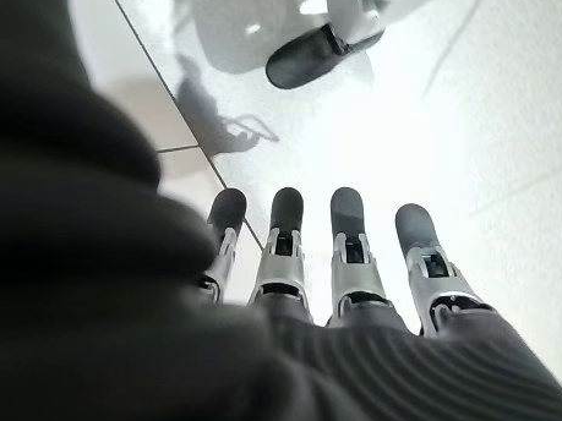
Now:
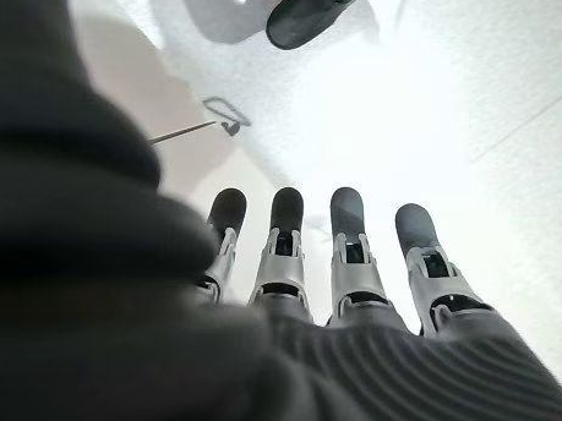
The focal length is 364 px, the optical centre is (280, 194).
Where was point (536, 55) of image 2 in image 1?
[524, 133]
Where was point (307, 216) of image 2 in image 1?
hidden
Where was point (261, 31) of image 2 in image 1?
[260, 68]
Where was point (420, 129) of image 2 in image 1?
[402, 185]
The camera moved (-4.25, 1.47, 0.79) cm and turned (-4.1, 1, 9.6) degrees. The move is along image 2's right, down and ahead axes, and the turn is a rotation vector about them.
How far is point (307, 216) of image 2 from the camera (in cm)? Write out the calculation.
Same point in image 1: hidden, so can't triangulate
Depth by eye ~ 57.9 cm
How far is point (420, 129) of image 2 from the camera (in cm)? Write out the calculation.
Same point in image 1: (402, 185)
Lens distortion: small
Without the rotation = (402, 185) rotated by (4.1, -1, -9.6) degrees = (390, 139)
Shift in x = 390 - 420 = -30 px
Pixels from centre = 390 - 280 = 110 px
Depth = (focal length * move right - pixels from centre * move ahead) / shift = (364 * (-4.25) - 110 * 0.79) / (-30) = (-1547 - 86.9) / (-30) = -1633.9 / (-30) = 54.5 cm
